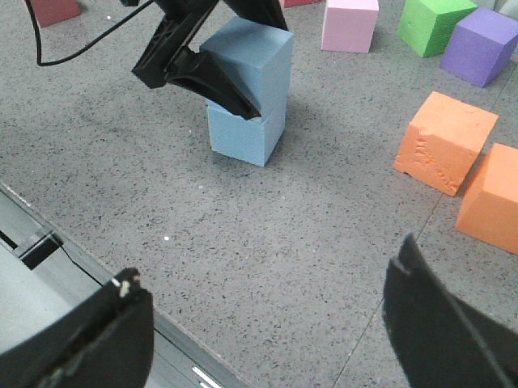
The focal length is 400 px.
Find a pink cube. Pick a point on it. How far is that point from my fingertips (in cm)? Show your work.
Where the fingertips would meet: pixel (266, 293), depth ≈ 11.7 cm
Pink cube: pixel (350, 19), depth ≈ 49.9 cm
Forward = object depth − fingertip depth = 49.9 − 11.7 = 38.2 cm
Right of the fingertips ≈ 11.3 cm
Down from the fingertips ≈ -23.7 cm
Distance = √(forward² + right² + down²) = √(38.2² + 11.3² + (-23.7)²) = 46.4 cm
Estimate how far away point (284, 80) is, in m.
0.370
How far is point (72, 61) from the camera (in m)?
0.518
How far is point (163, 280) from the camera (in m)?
0.328
